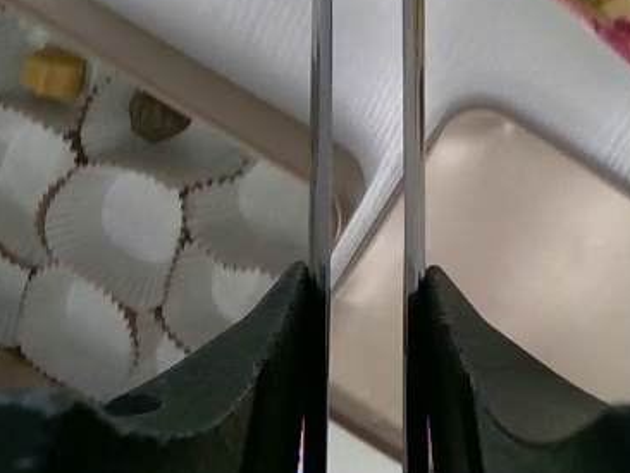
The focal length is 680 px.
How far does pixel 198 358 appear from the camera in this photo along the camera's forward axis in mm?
97

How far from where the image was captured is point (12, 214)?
0.365 metres

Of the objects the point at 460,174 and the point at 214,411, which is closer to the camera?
the point at 214,411

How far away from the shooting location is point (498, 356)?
94mm

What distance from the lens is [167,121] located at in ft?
1.043

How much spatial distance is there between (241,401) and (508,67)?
0.248m

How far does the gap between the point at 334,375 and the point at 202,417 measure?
298 millimetres

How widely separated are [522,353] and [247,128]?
0.200m

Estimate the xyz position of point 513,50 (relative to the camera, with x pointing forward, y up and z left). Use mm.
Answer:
(285, 82, -87)

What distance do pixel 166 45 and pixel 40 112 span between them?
0.065 metres

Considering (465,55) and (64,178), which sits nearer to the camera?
(465,55)

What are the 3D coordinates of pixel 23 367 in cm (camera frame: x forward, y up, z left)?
(37.1, -6.8, 15.1)

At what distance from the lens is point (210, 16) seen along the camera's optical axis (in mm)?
312

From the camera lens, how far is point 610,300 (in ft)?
1.026

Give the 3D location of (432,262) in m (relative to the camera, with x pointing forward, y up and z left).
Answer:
(0.335, -0.013, -0.059)

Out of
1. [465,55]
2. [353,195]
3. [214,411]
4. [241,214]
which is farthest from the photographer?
[241,214]

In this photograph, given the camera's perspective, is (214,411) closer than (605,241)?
Yes

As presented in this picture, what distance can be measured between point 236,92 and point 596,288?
19.3 centimetres

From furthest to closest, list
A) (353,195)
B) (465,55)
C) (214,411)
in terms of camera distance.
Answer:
(353,195) → (465,55) → (214,411)

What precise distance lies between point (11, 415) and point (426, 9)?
0.921 ft

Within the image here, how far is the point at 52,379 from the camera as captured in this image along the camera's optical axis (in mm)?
372

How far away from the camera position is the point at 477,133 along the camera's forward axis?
30.0cm

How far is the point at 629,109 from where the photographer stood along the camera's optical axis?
0.922ft
